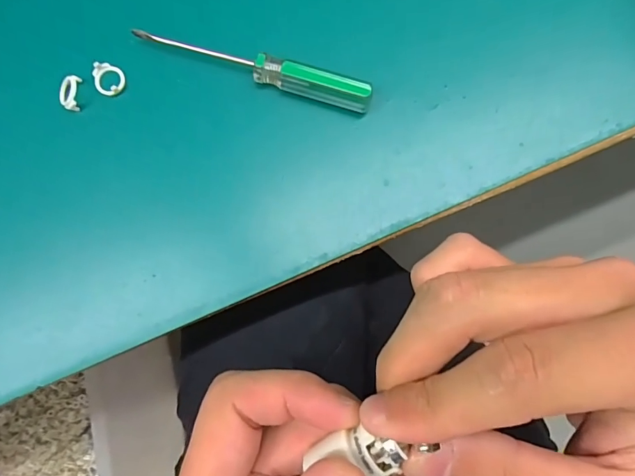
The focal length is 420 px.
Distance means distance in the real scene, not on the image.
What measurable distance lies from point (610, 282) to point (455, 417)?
0.060m

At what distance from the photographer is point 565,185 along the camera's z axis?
1028 mm

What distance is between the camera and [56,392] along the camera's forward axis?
80.7cm

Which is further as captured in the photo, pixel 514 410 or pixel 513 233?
pixel 513 233

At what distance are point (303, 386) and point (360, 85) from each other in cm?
13.3

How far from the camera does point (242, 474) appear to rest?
12.6 cm

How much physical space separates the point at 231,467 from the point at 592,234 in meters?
1.145

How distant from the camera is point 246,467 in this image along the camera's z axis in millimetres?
127

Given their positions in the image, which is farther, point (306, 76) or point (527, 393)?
point (306, 76)

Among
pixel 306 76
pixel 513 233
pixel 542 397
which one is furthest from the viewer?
pixel 513 233

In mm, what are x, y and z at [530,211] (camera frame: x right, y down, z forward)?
(545, -69, 1073)

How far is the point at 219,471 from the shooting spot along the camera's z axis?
0.121 meters

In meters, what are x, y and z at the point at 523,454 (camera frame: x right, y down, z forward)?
(0.057, 0.060, 0.115)

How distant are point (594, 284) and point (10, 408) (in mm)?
1010

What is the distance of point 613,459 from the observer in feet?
0.379

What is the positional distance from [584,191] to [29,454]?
4.334 feet

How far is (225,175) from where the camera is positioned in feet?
1.535

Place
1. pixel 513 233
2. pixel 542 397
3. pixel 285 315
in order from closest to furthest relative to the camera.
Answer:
1. pixel 542 397
2. pixel 285 315
3. pixel 513 233

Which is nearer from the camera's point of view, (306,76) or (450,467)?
(450,467)

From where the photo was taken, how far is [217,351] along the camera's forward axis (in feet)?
1.012

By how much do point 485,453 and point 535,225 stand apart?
1.096m

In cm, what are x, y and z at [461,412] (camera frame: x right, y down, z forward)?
(3.7, 4.4, 10.6)

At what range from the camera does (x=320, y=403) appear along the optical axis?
127 mm
